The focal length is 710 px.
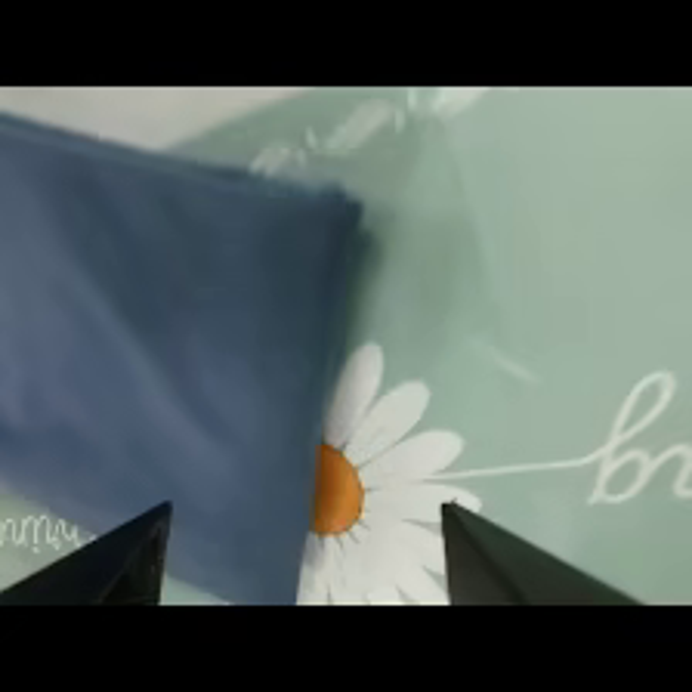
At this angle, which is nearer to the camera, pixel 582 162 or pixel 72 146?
pixel 582 162

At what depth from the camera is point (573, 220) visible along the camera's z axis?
0.656ft

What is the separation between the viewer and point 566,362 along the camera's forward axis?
0.210 meters

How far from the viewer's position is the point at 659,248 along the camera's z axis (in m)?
0.191

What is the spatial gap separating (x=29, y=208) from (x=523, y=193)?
200 millimetres

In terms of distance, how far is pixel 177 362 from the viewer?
0.279 meters

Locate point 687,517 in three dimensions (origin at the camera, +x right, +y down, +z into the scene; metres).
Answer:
(0.111, 0.038, 0.205)

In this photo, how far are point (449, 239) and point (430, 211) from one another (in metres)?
0.010

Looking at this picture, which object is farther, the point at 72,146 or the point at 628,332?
the point at 72,146

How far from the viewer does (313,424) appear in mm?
260

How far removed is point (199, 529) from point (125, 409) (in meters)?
0.061

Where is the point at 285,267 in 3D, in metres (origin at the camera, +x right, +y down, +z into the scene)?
(-0.005, -0.040, 0.240)

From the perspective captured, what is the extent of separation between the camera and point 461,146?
0.688 ft

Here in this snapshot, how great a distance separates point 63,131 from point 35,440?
148 mm

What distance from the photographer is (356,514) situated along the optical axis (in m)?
0.266

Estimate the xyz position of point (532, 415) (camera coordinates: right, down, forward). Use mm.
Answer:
(72, 10, 219)

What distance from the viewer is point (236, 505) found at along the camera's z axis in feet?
0.946

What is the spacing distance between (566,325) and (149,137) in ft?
0.540

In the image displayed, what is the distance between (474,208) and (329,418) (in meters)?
0.091

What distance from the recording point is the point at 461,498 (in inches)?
9.47
